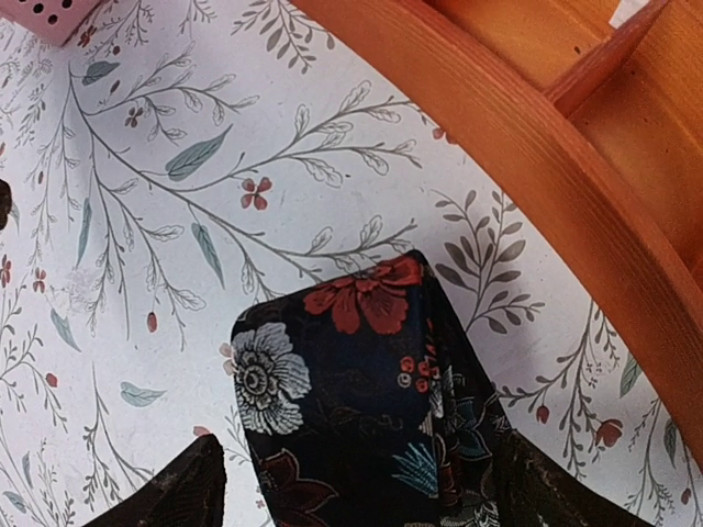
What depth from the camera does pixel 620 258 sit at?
0.082m

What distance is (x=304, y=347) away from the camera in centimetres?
8.0

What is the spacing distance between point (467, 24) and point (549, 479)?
0.161 meters

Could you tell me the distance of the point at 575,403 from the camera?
0.360 ft

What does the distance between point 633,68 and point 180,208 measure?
20.3 centimetres

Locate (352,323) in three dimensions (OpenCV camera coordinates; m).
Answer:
(0.000, 0.013, 0.080)

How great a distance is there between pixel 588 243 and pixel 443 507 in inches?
3.20

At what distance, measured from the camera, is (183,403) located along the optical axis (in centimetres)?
13.3

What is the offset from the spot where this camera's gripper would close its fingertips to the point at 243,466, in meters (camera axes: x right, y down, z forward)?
(-0.044, 0.027, 0.032)

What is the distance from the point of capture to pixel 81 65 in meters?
0.173

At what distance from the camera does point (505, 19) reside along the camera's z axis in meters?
0.129

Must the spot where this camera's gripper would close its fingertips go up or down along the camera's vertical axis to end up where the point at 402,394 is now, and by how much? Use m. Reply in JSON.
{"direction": "up", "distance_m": 0.025}

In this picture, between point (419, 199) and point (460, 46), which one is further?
point (419, 199)

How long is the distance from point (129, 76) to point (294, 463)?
20.1 centimetres

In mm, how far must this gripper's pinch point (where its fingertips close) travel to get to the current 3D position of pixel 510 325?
65

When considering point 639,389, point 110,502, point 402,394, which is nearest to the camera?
point 402,394

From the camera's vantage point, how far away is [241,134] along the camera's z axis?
14.3 cm

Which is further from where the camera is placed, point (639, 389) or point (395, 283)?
point (639, 389)

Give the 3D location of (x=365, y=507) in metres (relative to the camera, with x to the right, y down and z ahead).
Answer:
(0.003, 0.059, 0.076)

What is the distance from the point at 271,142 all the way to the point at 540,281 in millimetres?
113

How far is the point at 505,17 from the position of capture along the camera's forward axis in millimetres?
129

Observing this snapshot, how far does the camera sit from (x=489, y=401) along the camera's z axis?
110mm

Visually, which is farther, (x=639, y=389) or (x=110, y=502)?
(x=110, y=502)

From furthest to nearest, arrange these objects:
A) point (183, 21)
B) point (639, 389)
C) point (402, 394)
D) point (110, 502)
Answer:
point (183, 21) → point (110, 502) → point (639, 389) → point (402, 394)

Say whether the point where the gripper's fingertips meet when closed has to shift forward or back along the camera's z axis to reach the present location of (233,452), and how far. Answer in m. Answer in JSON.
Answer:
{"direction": "forward", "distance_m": 0.034}

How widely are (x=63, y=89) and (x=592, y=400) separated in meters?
0.322

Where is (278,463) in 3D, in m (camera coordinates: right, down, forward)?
(-0.018, 0.048, 0.078)
